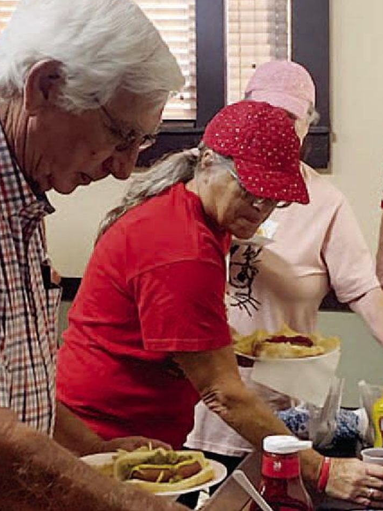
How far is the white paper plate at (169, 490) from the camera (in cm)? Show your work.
Edge pixels: (95, 468), (222, 465)
Real size ≈ 22.6 cm
Size in pixels = √((222 - 95)² + (468 - 465)²) = 127 px
Focal length ≈ 1440 px
Distance = focal length × real size / size in pixels = 1440 × 22.6 / 127 = 256.3 cm
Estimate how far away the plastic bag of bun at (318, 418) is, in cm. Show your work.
Edge pixels: (279, 417), (342, 380)
Real size ≈ 14.8 cm
Size in pixels = √((342 - 279)² + (417 - 380)²) = 73 px
Distance = focal length × real size / size in pixels = 1440 × 14.8 / 73 = 291.9 cm
